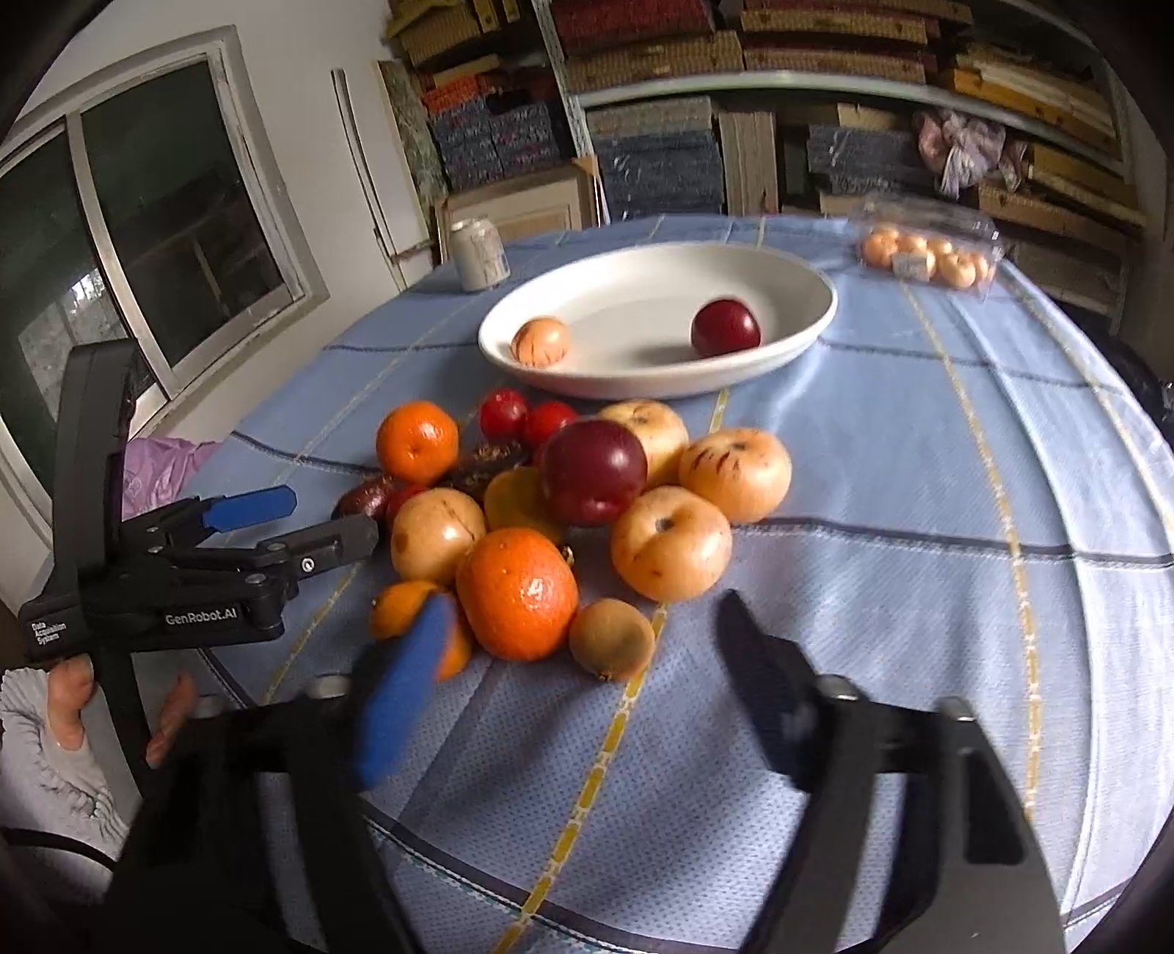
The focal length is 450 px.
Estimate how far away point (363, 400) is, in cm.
36.7
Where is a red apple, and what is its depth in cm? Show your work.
Pixel: (593, 465)
Edge pixels: (586, 419), (602, 525)
Apparent span = sqrt((602 - 586)^2 + (525 - 419)^2) = 107 px
Real span ≈ 3.8 cm
Distance = focal length * real span / apparent span = 450 * 3.8 / 107 = 16.0 cm
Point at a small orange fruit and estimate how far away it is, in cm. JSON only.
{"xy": [417, 442], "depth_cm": 22.4}
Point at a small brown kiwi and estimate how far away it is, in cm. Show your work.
Pixel: (613, 641)
Edge pixels: (583, 668), (640, 611)
Apparent span = sqrt((640 - 583)^2 + (668 - 611)^2) = 81 px
Real span ≈ 2.6 cm
Distance = focal length * real span / apparent span = 450 * 2.6 / 81 = 14.4 cm
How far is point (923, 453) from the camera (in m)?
0.181
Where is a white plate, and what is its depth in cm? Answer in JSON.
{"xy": [629, 306], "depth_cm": 36.0}
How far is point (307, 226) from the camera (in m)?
1.079
